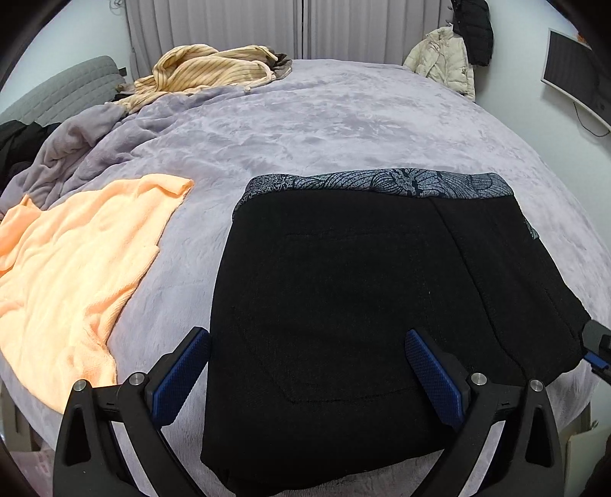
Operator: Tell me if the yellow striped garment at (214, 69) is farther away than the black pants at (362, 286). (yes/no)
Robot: Yes.
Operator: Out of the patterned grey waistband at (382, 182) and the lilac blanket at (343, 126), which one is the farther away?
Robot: I think the lilac blanket.
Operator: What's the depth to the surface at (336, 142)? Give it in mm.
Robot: Around 317 mm.
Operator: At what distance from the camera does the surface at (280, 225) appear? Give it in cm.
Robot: Around 14.3 cm.
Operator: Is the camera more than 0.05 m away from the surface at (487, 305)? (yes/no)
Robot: Yes.
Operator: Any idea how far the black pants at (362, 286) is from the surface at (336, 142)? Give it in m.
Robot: Estimated: 0.272 m.
